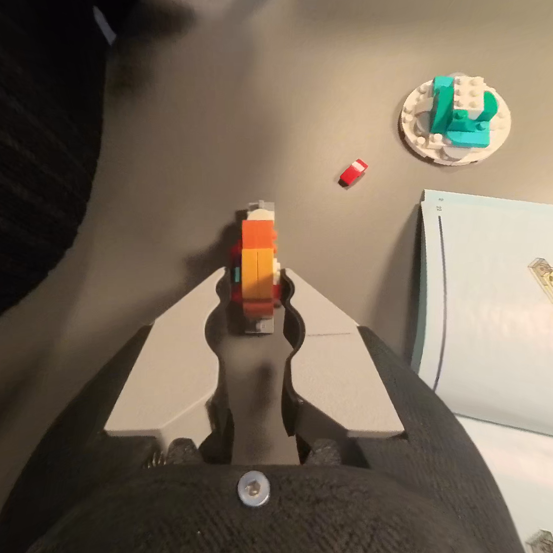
| spatial distance the small red brick at (352, 172) to the open instruction booklet at (498, 305) | 0.107 metres |
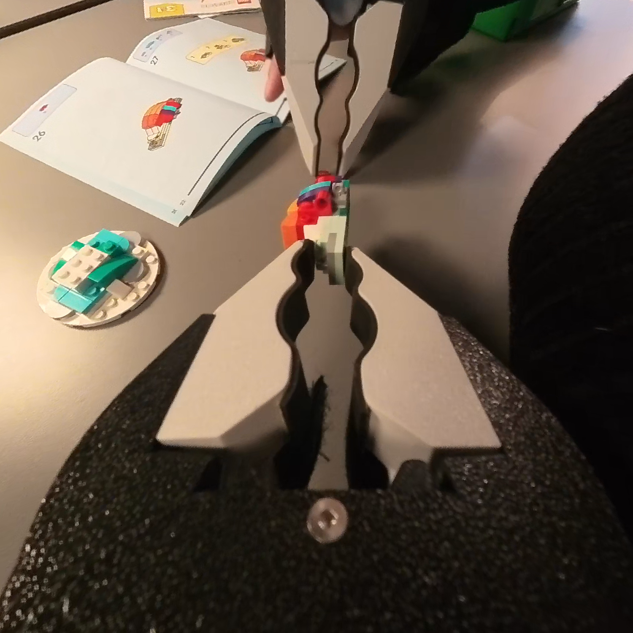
| spatial distance the red brick at (324, 178) to the green box at (533, 6) | 0.339 metres |
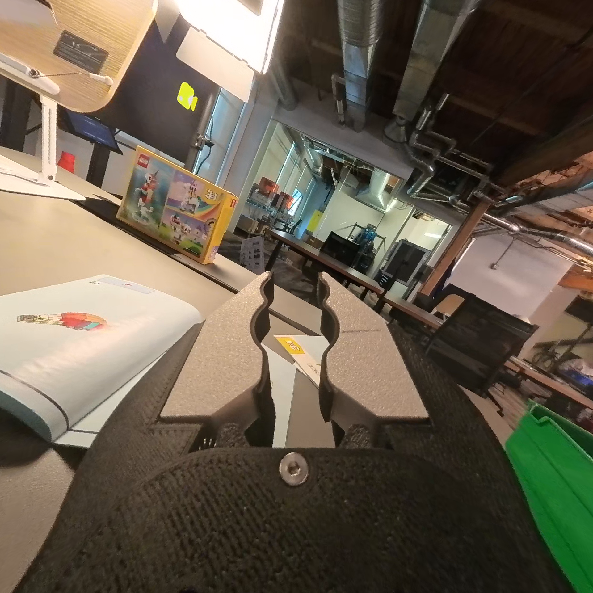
| spatial distance the open instruction booklet at (86, 330) to the yellow lego box at (176, 221) | 0.337 metres |
